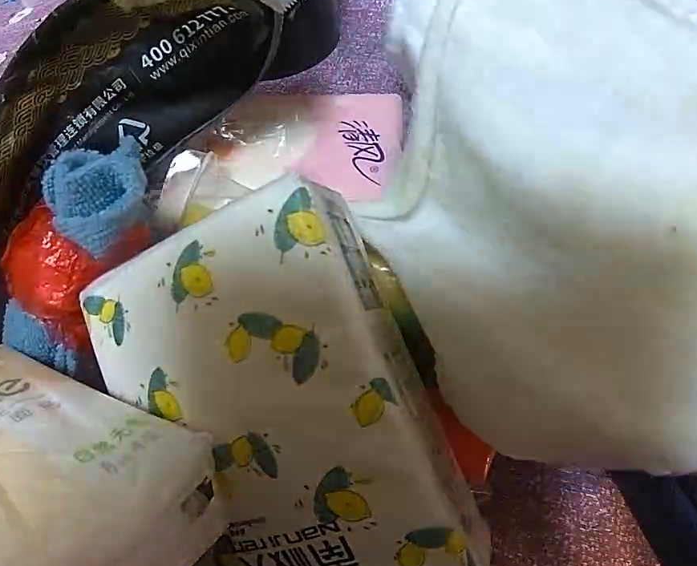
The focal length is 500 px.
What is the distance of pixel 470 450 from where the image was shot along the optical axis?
0.086 metres

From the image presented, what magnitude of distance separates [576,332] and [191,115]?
0.344 ft

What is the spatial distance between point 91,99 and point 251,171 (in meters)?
0.048

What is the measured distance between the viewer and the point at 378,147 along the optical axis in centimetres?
12.7

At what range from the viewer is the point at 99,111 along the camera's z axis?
0.109m

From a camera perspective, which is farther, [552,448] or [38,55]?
[38,55]

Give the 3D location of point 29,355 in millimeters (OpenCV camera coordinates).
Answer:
(-74, 17, 95)

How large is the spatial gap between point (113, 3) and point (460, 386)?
0.440ft

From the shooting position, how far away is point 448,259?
8.4cm

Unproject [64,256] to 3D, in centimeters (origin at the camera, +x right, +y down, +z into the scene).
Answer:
(-5.9, -0.5, 9.0)

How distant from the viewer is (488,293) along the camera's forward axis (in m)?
0.078

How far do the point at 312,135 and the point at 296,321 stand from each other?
0.248ft

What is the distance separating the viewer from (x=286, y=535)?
0.070m

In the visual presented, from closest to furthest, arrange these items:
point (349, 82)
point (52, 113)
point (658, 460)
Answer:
point (658, 460) < point (52, 113) < point (349, 82)

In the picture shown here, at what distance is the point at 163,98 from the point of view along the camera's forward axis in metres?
0.115

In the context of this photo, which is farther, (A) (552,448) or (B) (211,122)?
(B) (211,122)

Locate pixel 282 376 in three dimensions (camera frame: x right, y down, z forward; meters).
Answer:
(-0.010, 0.014, 0.070)

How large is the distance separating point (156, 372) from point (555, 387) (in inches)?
2.51

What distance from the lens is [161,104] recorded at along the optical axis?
11.5cm

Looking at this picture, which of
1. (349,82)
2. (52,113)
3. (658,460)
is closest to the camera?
(658,460)

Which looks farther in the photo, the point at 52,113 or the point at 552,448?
the point at 52,113

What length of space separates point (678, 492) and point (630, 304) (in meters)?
0.038

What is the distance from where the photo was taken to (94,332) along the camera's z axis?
0.265ft
